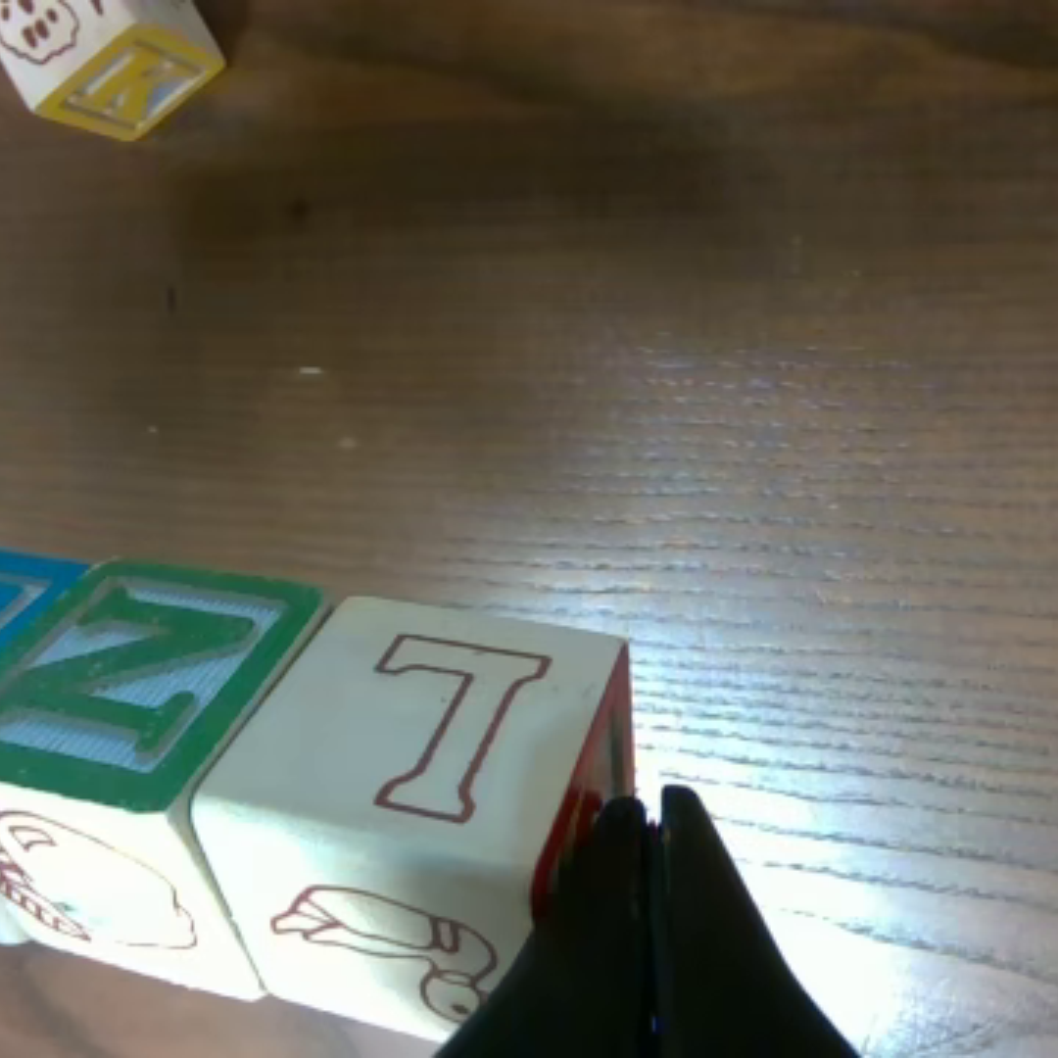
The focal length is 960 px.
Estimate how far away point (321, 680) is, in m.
0.087
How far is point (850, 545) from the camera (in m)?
0.193
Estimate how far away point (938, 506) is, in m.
0.188
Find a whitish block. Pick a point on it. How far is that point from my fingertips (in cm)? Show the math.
Where the fingertips would meet: pixel (618, 875), depth ≈ 9.5 cm
Whitish block: pixel (430, 759), depth ≈ 8.0 cm
Ahead = object depth − fingertip depth = 8.0 − 9.5 = -1.5 cm
Right of the fingertips ≈ -1.6 cm
Down from the fingertips ≈ -1.5 cm
Distance = √(ahead² + right² + down²) = √((-1.5)² + (-1.6)² + (-1.5)²) = 2.7 cm
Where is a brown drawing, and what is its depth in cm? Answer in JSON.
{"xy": [72, 880], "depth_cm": 8.8}
